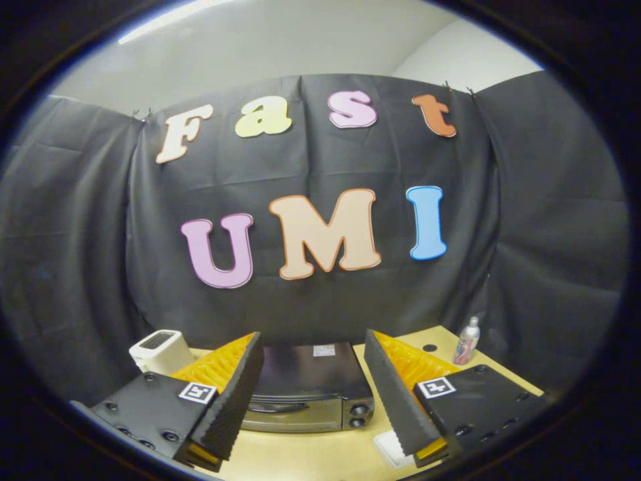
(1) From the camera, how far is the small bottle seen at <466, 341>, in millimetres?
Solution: Around 463 millimetres
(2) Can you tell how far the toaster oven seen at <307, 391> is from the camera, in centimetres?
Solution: Around 29.1 centimetres
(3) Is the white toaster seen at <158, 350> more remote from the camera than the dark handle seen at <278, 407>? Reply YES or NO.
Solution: YES
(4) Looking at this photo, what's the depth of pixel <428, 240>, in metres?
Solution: Around 0.744 metres
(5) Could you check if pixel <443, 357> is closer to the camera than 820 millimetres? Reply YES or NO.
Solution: YES
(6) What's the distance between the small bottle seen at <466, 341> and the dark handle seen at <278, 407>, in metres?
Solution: Around 0.537 metres
